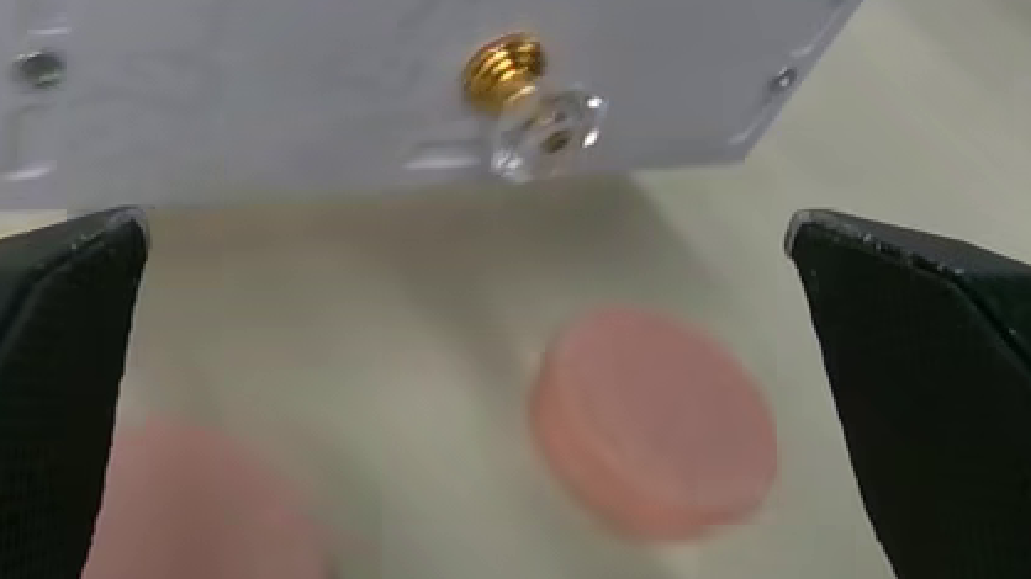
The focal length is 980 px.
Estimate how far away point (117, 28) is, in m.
0.116
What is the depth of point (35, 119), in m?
0.121
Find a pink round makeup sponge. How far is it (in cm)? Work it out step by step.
Position in the image: (654, 429)
Endpoints: (561, 333), (746, 518)
Size in pixels = √((746 - 561)² + (518 - 333)²) = 262 px
Physical size ≈ 5.3 cm
Depth = focal length × physical size / size in pixels = 980 × 5.3 / 262 = 19.8 cm
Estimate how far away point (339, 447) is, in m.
0.190
